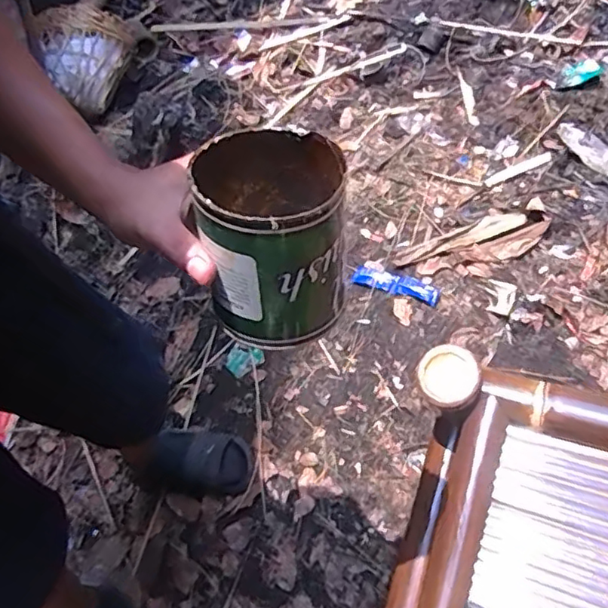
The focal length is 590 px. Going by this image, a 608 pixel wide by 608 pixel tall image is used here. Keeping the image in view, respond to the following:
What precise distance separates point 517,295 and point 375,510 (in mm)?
530

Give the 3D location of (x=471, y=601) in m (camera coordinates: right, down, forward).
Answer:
(0.189, 0.334, 0.656)

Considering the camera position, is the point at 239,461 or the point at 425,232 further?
the point at 425,232

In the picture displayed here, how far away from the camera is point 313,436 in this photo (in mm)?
1205

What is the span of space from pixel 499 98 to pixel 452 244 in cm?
51.1

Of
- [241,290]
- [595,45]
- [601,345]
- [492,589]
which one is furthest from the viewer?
[595,45]

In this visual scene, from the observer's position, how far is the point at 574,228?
129.3 cm

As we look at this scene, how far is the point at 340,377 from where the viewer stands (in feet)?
4.06

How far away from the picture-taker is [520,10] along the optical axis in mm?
1736

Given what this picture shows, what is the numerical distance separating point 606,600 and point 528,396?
225 millimetres

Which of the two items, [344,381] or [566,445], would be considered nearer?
[566,445]

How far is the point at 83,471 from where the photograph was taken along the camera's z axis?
135.1 centimetres

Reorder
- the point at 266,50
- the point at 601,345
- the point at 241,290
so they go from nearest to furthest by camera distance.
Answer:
the point at 241,290, the point at 601,345, the point at 266,50

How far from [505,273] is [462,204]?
0.22 meters

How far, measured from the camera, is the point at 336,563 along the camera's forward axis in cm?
109.1

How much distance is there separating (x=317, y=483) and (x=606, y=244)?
80.4 centimetres

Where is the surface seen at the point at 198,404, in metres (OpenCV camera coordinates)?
(-0.241, 0.229, 1.350)

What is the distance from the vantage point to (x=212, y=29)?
1.93m

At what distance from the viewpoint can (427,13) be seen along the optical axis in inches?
68.69

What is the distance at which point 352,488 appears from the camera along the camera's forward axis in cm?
113.8

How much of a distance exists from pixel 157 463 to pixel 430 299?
26.70 inches

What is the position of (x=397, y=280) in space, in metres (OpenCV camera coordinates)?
(0.210, -0.051, 1.300)

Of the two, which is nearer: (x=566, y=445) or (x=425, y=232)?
(x=566, y=445)
